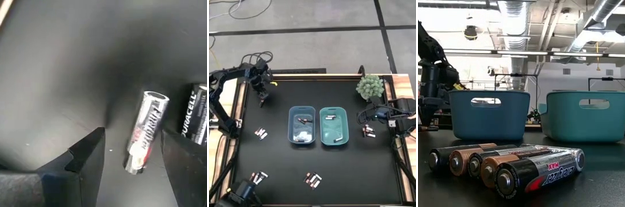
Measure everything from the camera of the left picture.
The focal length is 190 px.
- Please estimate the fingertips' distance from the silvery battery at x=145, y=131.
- The silvery battery at x=145, y=131 is 0.8 centimetres away.
